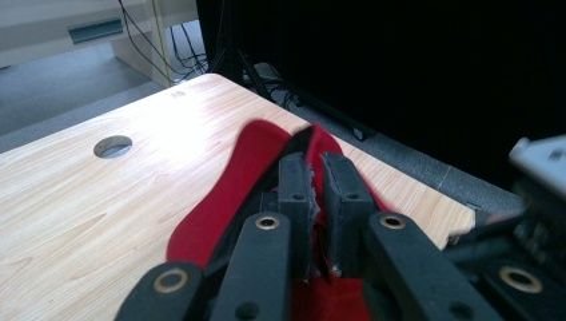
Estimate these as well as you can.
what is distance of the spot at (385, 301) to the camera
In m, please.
0.065 m.
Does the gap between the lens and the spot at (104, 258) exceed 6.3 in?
Yes.
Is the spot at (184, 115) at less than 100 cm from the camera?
Yes.
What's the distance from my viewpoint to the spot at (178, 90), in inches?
20.7 in.
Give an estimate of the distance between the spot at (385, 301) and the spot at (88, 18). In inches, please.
58.8 in.
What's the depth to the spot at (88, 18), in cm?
116.3 cm.
